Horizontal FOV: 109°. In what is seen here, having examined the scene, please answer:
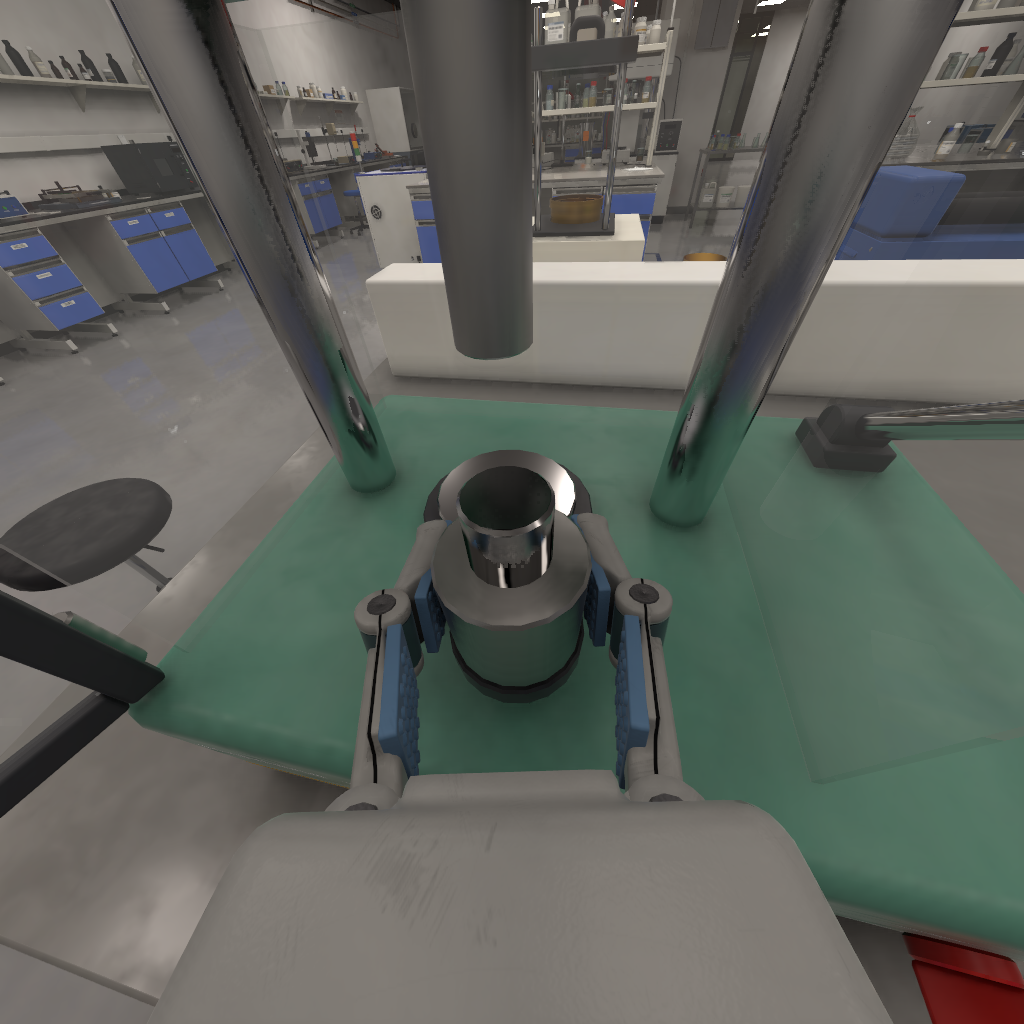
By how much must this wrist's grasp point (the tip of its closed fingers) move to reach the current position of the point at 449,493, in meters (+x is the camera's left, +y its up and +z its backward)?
(0.036, 0.030, -0.074)

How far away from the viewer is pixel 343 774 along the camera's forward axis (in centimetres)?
14.2

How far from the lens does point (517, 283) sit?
122mm

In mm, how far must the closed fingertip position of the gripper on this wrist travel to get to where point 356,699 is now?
92

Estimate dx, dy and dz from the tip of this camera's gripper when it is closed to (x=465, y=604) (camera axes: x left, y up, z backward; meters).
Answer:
(0.013, -0.006, 0.038)

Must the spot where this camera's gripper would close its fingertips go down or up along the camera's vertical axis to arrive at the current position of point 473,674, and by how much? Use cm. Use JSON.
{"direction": "down", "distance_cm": 3.8}

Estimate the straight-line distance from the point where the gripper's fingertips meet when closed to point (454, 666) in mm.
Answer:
62

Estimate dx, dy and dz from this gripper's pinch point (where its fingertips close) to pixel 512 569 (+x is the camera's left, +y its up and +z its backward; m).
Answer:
(0.000, 0.004, 0.043)

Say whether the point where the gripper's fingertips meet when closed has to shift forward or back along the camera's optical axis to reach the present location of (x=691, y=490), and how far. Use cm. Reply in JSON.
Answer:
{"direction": "forward", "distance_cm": 5.3}

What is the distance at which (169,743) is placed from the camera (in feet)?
0.86

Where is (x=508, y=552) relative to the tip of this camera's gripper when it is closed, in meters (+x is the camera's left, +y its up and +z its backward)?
(0.001, 0.009, 0.048)

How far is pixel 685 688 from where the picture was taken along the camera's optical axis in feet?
0.49

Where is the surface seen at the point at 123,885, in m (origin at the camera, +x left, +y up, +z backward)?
(0.227, -0.218, -0.212)

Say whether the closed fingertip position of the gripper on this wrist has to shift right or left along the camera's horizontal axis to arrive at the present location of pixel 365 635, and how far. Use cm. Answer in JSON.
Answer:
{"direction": "left", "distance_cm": 3.9}

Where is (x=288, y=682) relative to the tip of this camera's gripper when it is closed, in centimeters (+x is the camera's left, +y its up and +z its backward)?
(9.9, -5.6, -2.4)

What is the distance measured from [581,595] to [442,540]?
4.5 centimetres

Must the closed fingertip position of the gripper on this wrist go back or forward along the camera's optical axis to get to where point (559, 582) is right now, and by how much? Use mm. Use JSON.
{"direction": "back", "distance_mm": 35}

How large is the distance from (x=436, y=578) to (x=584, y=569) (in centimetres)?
4.2

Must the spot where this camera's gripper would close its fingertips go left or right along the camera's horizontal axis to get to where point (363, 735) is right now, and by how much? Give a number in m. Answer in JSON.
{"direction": "left", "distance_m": 0.032}

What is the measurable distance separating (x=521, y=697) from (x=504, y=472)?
0.263 ft
